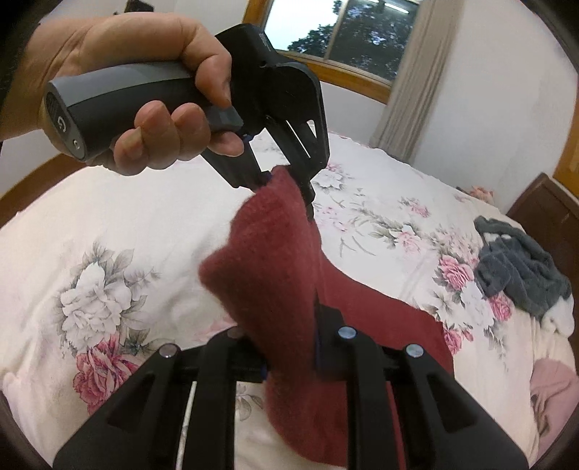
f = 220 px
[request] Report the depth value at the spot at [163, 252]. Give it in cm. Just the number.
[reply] 29.3
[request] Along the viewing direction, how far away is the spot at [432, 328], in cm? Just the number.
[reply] 30.3
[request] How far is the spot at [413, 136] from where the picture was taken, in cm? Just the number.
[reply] 136.9
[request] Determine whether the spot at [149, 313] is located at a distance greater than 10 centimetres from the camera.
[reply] Yes.
